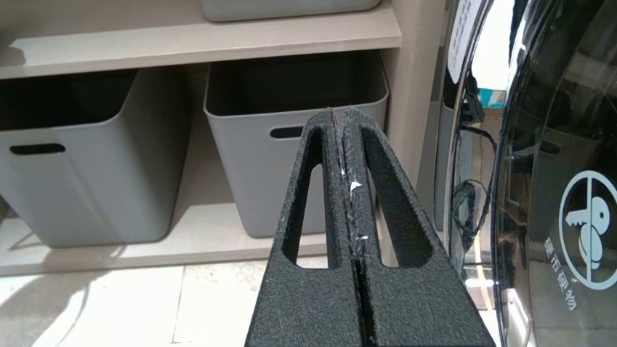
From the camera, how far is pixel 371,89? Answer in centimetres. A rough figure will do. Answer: Somewhere near 68 cm.
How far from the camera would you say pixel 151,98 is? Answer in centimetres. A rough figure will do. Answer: Pixel 151,98 sits about 75 cm away.
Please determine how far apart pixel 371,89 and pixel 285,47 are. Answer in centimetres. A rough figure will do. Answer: Just about 19 cm.
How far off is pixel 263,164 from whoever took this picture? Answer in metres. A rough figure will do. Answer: Pixel 263,164 sits about 0.70 m away.
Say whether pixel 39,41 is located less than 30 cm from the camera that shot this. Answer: no
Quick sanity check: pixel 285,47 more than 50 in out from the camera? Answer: no
